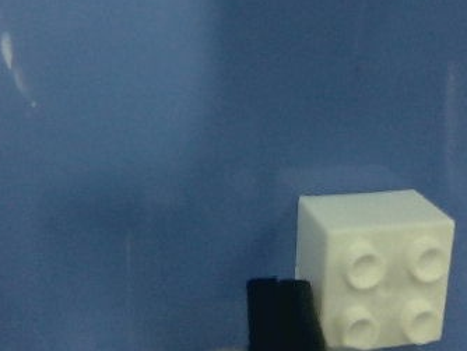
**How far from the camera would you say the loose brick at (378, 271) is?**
Somewhere near 0.146 m.

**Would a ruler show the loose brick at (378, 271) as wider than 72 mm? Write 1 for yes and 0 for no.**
0

